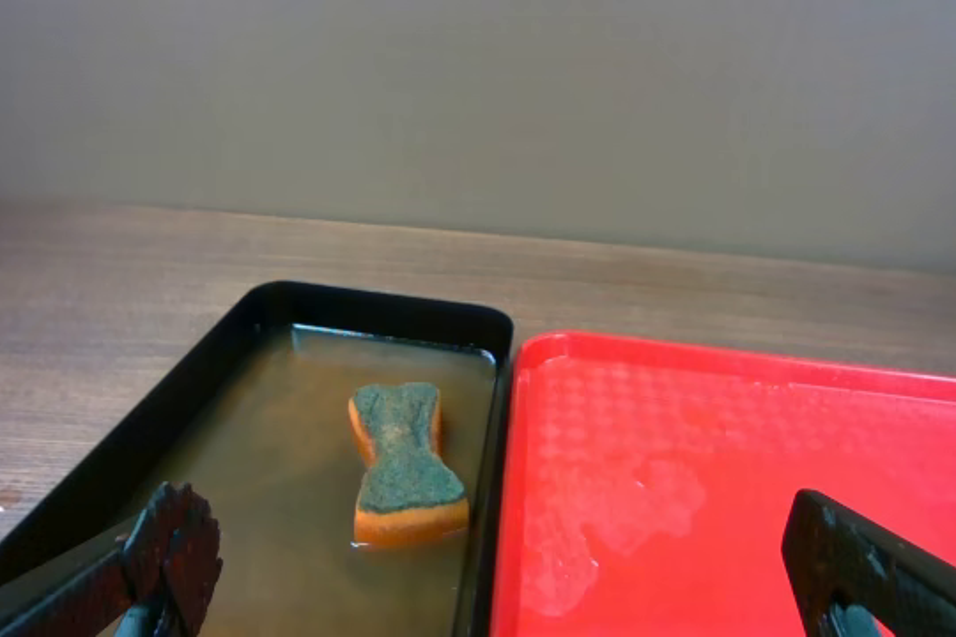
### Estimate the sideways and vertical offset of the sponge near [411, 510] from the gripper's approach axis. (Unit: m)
0.041 meters left; 0.126 meters down

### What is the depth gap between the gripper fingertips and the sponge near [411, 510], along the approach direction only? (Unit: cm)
About 13.1 centimeters

